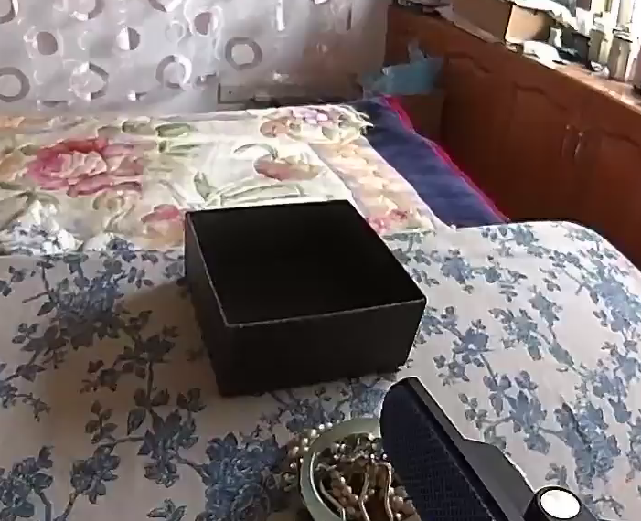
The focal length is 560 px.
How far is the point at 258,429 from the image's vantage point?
315 millimetres

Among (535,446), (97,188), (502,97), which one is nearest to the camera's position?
(535,446)

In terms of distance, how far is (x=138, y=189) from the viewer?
111.0 centimetres

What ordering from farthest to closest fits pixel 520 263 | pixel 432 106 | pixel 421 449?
1. pixel 432 106
2. pixel 520 263
3. pixel 421 449

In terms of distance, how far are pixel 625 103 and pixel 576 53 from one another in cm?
49.4

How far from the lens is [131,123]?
4.506 ft

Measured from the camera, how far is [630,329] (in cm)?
44.5

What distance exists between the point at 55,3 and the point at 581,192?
1912 mm

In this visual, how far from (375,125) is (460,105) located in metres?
0.618

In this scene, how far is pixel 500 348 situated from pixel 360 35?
2149 millimetres

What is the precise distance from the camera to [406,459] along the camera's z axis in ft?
0.348

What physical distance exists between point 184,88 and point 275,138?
92.7 cm

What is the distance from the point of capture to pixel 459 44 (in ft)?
6.408

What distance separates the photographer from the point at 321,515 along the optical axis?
0.248 meters

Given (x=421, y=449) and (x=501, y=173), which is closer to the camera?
(x=421, y=449)

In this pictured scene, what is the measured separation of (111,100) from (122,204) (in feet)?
3.969

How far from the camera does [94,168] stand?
1.167 metres

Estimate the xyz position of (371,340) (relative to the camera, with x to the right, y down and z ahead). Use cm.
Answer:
(3.3, 4.9, 34.5)

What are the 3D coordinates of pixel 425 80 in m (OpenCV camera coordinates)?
(0.422, -0.655, 2.029)

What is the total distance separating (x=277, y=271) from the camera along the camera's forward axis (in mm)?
428

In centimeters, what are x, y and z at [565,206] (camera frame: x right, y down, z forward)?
(77.0, -15.1, 162.0)

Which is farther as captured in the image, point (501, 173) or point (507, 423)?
point (501, 173)

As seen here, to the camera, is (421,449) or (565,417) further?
(565,417)
